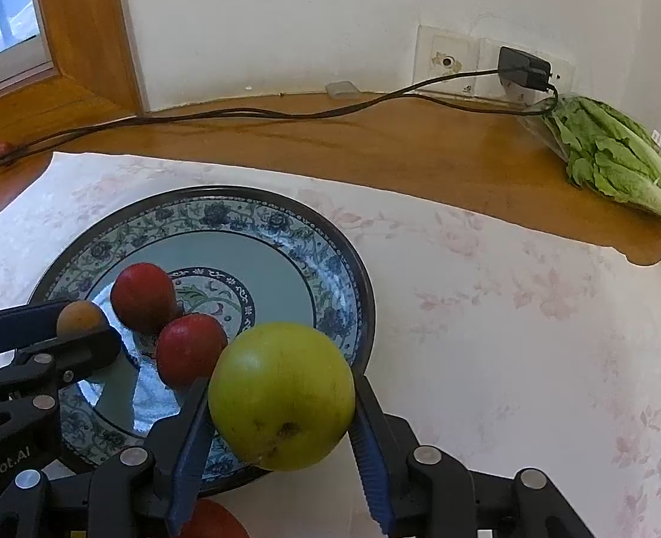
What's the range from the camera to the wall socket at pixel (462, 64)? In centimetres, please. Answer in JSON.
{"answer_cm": 40.0}

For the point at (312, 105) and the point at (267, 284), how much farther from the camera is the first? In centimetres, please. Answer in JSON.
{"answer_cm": 20.0}

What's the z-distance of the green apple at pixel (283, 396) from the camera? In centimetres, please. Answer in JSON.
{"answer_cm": 8.8}

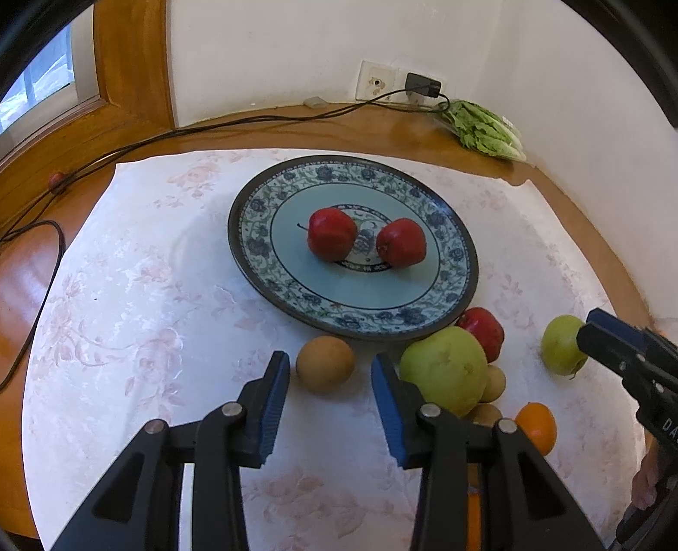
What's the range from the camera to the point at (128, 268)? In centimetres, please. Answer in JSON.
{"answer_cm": 14.0}

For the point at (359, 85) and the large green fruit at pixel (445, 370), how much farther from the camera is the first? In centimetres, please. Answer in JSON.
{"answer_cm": 31.3}

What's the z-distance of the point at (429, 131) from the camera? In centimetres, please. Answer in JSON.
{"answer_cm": 41.1}

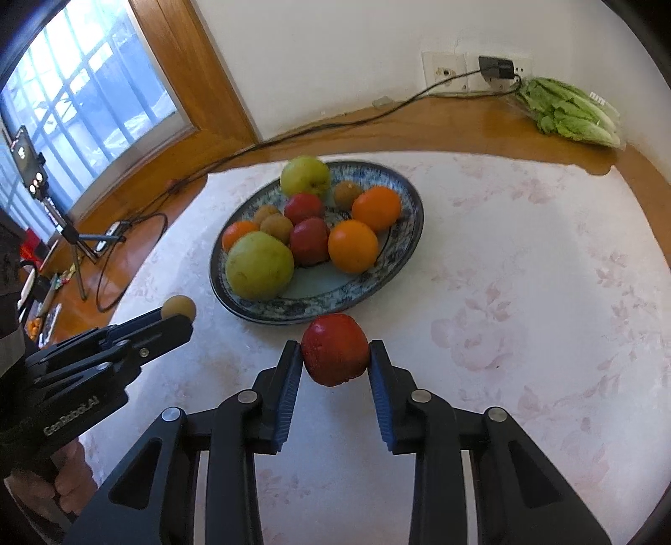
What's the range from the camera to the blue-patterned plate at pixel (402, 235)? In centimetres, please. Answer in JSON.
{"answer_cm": 17.2}

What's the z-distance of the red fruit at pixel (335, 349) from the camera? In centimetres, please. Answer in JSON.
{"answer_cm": 10.7}

